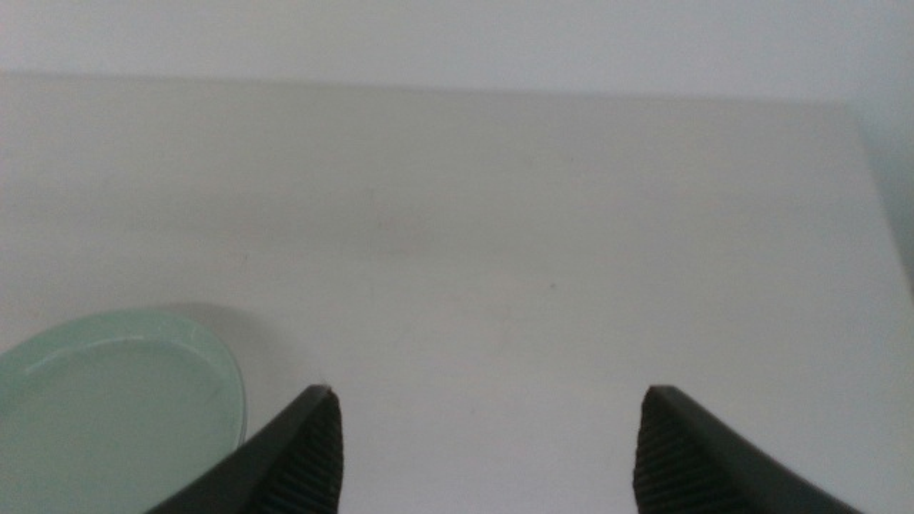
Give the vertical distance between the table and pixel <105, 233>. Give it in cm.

0.0

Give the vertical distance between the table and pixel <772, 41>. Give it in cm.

5.4

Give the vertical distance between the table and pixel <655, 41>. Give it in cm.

4.7

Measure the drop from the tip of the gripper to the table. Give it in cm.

24.1

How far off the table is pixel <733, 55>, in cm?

3.9

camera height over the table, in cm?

35.1

